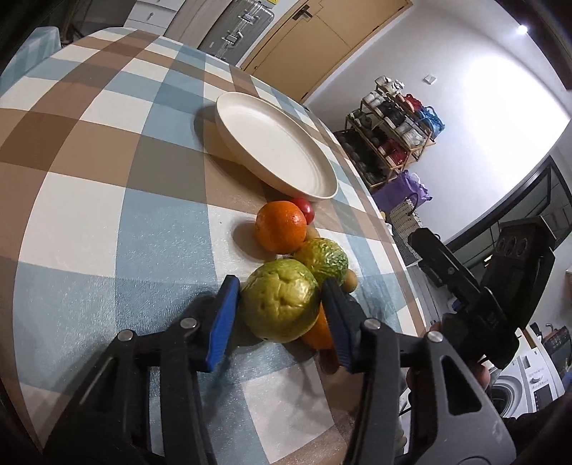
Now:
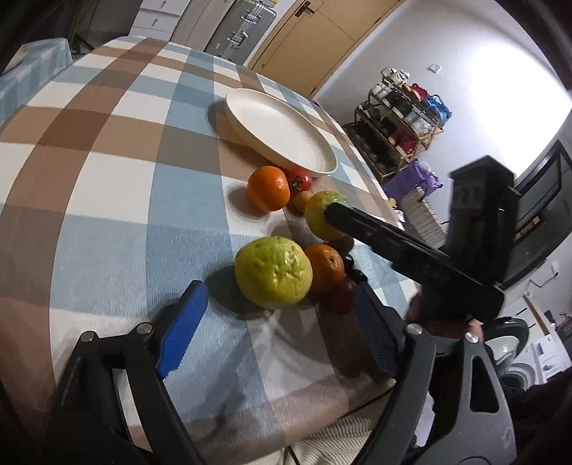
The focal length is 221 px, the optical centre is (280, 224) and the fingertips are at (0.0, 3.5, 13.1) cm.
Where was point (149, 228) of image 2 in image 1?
[118, 282]
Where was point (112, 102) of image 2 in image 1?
[82, 103]
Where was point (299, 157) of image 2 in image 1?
[296, 178]
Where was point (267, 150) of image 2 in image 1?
[261, 170]
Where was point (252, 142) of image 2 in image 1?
[244, 158]
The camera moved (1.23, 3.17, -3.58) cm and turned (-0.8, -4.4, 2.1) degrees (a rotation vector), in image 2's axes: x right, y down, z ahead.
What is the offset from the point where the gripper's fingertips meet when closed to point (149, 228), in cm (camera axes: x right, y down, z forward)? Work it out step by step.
In image 1: (118, 282)
Lens distortion: too large to triangulate
Depth: about 13.7 cm
Right of the camera: about -9.3 cm
Down from the camera: about 0.3 cm
Offset = (right, down, depth) - fingertips = (-9.3, 0.3, 13.7) - (0.0, 3.5, 13.1) = (-9.3, -3.2, 0.6) cm
Between the fingers? no
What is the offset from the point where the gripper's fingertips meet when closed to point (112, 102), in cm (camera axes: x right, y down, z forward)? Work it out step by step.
In image 1: (82, 103)
Lens distortion: too large to triangulate
Depth: about 17.0 cm
Right of the camera: about -19.8 cm
Down from the camera: about -14.4 cm
Offset = (right, down, depth) - fingertips = (-19.8, -14.4, 17.0) - (0.0, 3.5, 13.1) = (-19.8, -17.9, 3.9) cm
Between the fingers? no
